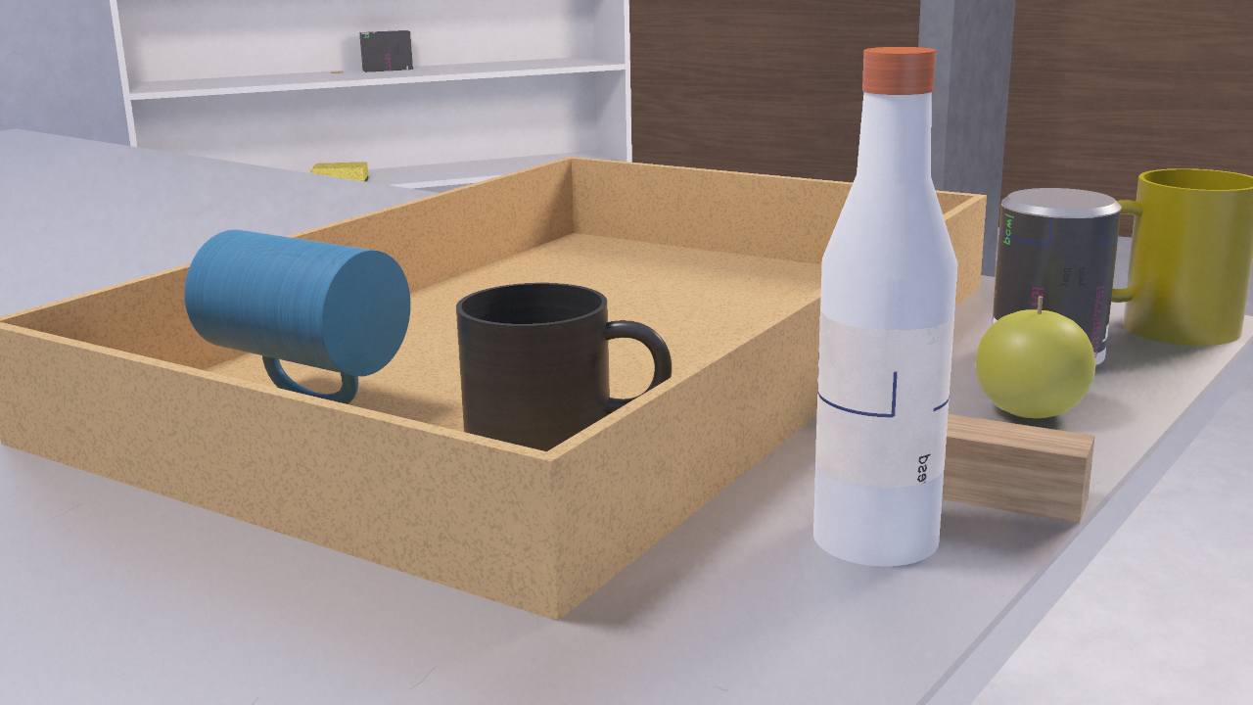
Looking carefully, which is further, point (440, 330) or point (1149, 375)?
point (440, 330)

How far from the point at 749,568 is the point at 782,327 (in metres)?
0.164

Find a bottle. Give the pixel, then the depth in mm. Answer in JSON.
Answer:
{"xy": [886, 332], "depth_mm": 551}

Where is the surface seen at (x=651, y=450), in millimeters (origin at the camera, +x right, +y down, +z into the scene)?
(12, 46, 595)

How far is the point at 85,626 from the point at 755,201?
701mm

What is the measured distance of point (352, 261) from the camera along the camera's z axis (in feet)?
2.324

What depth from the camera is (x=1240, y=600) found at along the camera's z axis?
75.51 inches

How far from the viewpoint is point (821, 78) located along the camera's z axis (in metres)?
4.324

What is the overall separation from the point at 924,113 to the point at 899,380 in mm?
116

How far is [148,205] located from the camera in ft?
4.576

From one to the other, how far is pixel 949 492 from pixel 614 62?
5.956ft

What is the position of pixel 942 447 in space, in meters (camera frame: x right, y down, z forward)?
(0.145, 0.044, 0.583)

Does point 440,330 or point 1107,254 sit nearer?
point 1107,254

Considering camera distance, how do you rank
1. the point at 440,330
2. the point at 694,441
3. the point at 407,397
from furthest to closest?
the point at 440,330 > the point at 407,397 > the point at 694,441

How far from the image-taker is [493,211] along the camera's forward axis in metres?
1.106

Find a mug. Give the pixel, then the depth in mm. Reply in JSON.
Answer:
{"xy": [300, 305], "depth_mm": 703}

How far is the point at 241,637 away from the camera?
53.9 centimetres

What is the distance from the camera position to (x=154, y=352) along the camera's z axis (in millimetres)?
823

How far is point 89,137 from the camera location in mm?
3897
